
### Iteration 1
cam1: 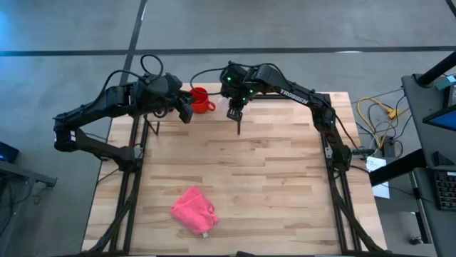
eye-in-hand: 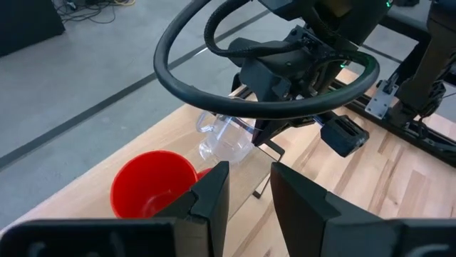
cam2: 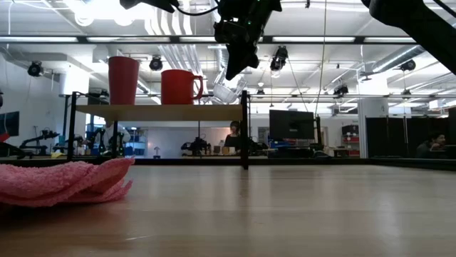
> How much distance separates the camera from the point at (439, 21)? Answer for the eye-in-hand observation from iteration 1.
35.4 cm.

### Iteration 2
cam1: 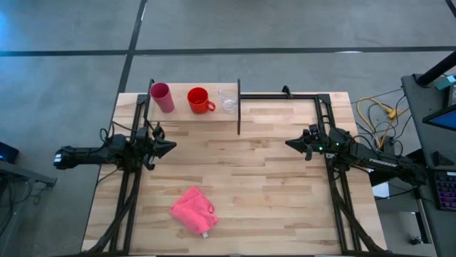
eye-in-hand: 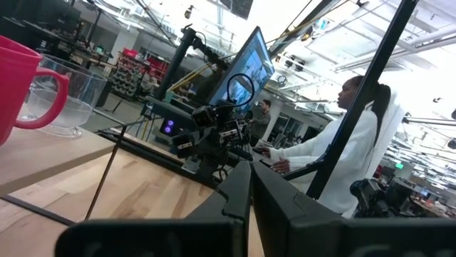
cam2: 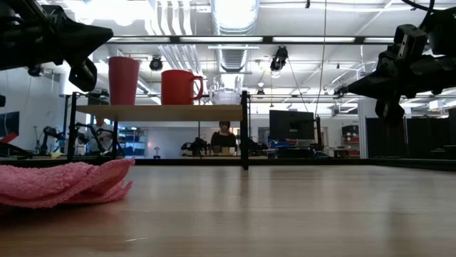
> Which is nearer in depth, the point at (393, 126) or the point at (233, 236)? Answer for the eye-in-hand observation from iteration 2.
The point at (233, 236).
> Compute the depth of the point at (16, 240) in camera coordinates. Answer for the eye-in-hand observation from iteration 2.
24.9 cm.
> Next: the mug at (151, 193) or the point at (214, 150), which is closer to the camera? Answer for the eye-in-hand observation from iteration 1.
The mug at (151, 193).
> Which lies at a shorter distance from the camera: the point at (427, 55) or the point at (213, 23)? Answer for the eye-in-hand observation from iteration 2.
The point at (427, 55).
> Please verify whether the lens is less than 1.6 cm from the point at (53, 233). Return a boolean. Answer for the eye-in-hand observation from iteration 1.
False
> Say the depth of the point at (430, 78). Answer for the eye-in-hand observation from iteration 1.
45.7 cm.
